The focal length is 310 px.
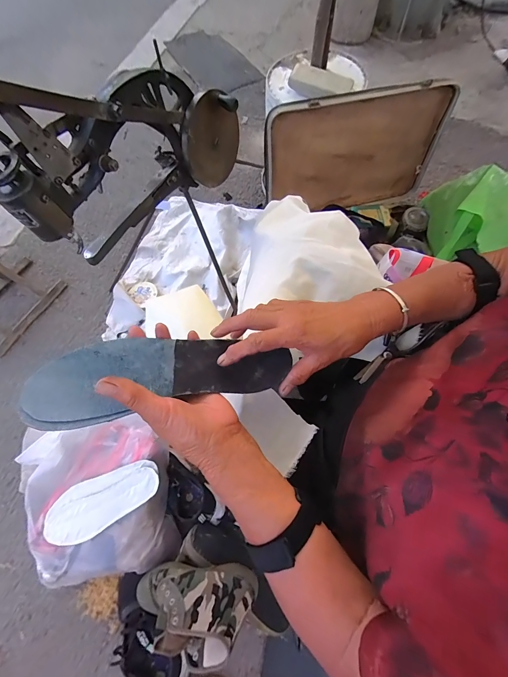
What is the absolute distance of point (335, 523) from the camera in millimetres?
341

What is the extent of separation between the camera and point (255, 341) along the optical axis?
12.35 inches

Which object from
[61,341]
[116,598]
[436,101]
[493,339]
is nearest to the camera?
[493,339]

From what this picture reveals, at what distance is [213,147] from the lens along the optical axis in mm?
664

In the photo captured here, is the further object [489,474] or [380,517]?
[380,517]

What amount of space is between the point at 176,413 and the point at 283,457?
19.3cm

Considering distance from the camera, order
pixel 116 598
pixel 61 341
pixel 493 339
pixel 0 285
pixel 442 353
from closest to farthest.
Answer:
pixel 493 339 < pixel 442 353 < pixel 116 598 < pixel 61 341 < pixel 0 285

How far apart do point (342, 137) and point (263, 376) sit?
2.714ft

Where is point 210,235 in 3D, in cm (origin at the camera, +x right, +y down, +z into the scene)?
(-15.1, -35.5, 105.4)

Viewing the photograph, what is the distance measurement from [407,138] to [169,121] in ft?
2.395

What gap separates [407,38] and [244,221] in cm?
168.2

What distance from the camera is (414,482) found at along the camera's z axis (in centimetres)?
22.9

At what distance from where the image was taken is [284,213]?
59.9 centimetres

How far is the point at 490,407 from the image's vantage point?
215 mm

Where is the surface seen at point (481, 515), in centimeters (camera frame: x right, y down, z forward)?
(13.6, 10.6, 18.3)

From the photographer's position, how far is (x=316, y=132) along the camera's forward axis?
819mm

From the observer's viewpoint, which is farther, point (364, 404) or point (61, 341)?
point (61, 341)

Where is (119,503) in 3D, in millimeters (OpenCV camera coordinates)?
(-299, 366, 687)

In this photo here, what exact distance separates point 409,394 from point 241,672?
0.802m

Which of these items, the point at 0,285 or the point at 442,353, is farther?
the point at 0,285

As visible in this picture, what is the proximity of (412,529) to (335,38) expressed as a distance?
2319 mm

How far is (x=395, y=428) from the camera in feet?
0.960

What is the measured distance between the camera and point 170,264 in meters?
1.071
